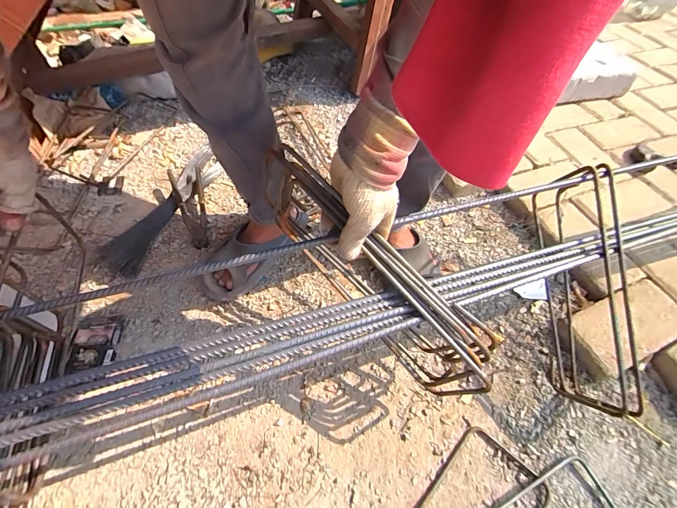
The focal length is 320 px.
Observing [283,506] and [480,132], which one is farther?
[283,506]

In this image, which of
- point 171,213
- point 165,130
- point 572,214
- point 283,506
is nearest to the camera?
point 283,506

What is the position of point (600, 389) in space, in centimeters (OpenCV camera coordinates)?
(41.2, 21.4, 48.8)

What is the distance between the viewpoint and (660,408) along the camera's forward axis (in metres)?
0.440

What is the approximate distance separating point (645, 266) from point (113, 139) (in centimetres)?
116.7

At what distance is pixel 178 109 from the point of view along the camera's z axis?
0.910 m

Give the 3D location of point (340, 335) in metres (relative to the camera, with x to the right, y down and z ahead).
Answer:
(0.003, 0.093, 0.358)

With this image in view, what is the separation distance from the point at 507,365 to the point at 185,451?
1.660 ft

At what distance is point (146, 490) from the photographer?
424mm

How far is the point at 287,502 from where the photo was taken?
0.414 metres

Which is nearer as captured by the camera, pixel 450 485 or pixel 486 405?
pixel 450 485

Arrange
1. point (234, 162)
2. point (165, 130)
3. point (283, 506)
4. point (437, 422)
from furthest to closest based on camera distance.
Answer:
point (165, 130), point (234, 162), point (437, 422), point (283, 506)

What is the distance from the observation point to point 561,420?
459 millimetres

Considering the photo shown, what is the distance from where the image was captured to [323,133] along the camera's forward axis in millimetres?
868

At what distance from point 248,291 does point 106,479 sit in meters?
0.326

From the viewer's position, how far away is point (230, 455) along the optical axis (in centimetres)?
45.0

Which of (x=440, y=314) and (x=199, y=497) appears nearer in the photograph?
(x=440, y=314)

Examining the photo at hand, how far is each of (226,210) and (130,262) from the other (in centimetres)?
21.5

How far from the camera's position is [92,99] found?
0.851 meters

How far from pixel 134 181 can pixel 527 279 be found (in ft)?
2.740

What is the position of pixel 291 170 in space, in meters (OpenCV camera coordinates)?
(-0.059, -0.104, 0.403)

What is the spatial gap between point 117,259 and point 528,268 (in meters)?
0.723

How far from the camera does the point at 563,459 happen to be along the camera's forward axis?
42.8 centimetres
